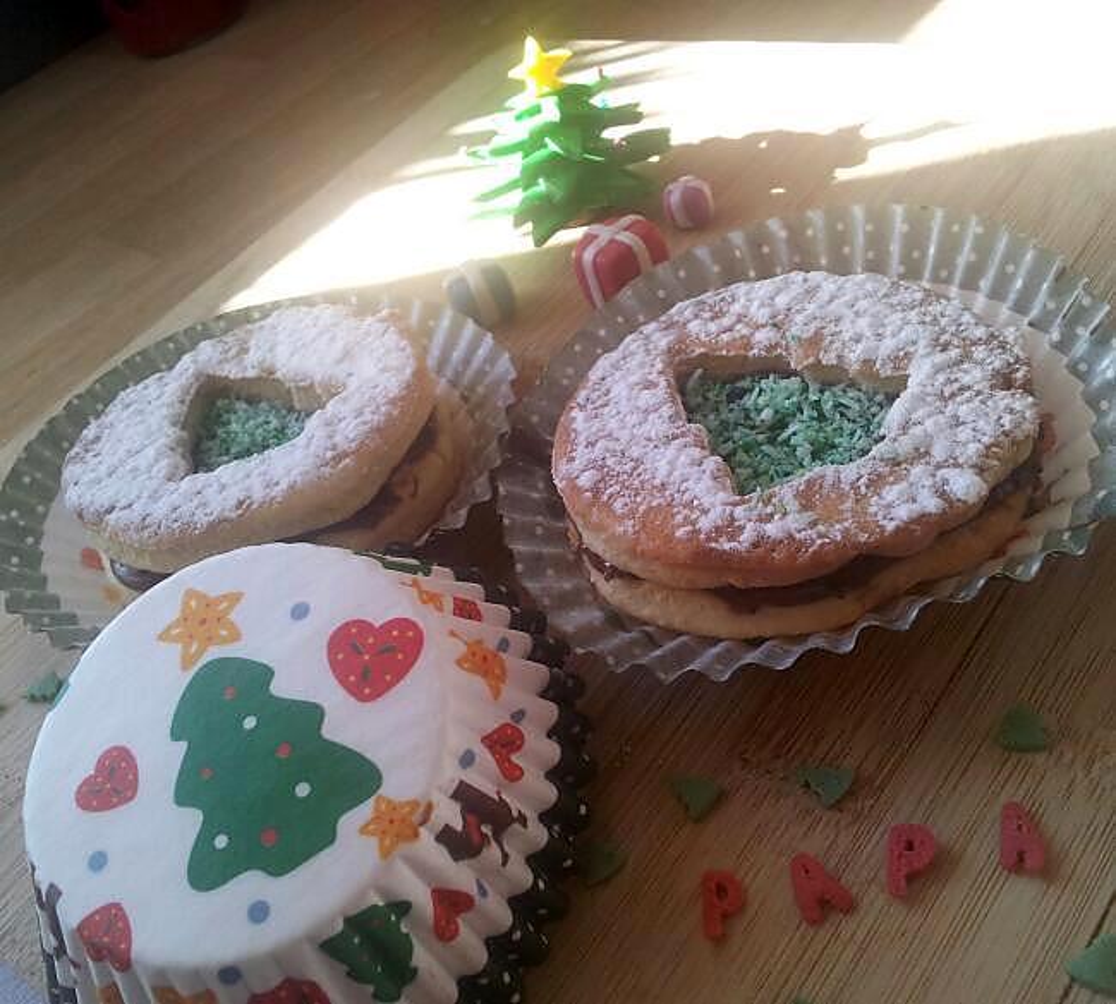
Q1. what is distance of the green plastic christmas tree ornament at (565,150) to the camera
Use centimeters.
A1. The camera is 32.9 centimeters from the green plastic christmas tree ornament at (565,150).

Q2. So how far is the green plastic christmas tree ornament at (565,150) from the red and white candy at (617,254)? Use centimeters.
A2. Around 3.3 centimeters, point to point.

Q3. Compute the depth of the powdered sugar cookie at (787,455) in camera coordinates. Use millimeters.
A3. Somewhere near 254 millimeters.

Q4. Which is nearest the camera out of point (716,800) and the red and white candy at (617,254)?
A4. It's point (716,800).

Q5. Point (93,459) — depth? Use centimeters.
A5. Somewhere near 29.6 centimeters.

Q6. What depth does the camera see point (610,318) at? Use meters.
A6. Maybe 0.299 meters.

